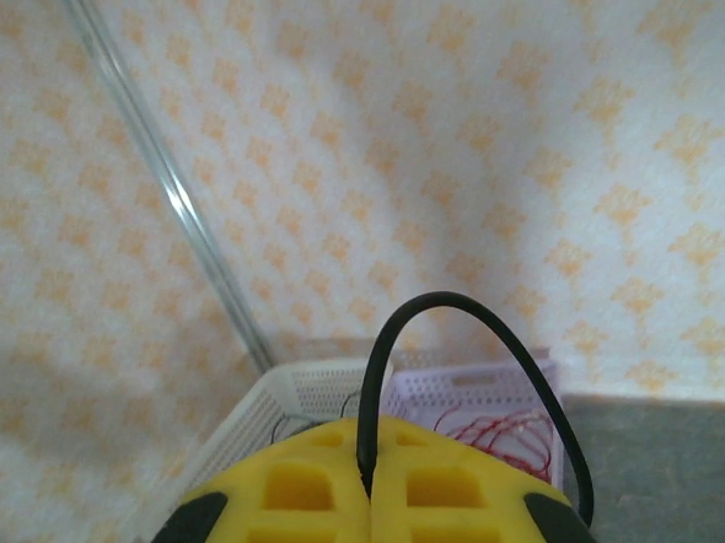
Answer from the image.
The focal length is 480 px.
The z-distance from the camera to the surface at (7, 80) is 69.9 centimetres.
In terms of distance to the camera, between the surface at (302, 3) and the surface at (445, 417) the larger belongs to the surface at (445, 417).
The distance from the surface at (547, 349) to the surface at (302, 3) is 58.0 centimetres.
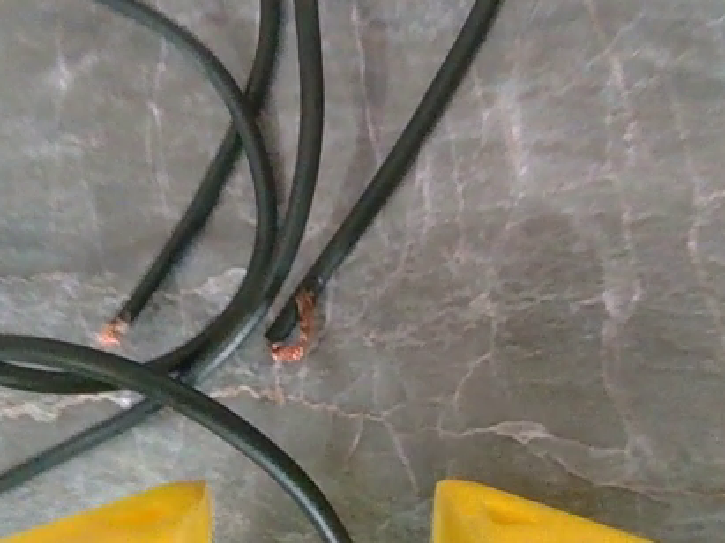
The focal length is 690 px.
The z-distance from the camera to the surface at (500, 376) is 9.7 centimetres.
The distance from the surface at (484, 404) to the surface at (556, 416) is 1.0 centimetres.
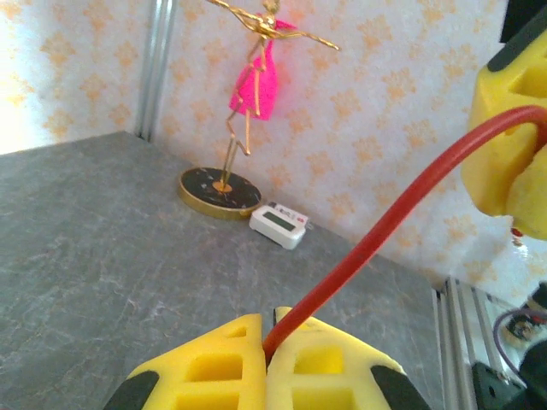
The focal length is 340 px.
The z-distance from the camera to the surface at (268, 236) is 55.4 centimetres.
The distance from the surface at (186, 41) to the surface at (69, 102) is 25.9 centimetres.
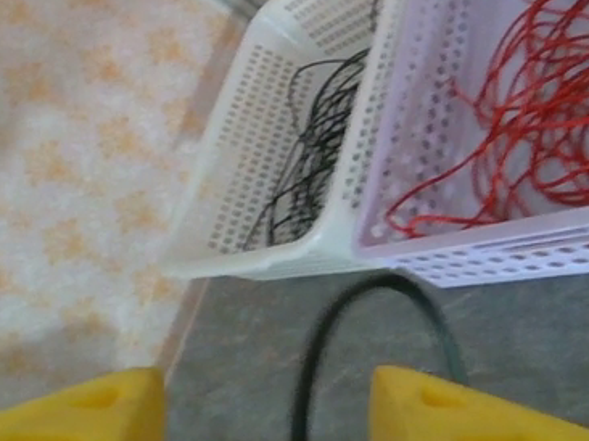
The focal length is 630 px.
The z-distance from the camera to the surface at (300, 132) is 70.4 centimetres.
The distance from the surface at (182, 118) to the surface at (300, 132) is 19.9 centimetres.
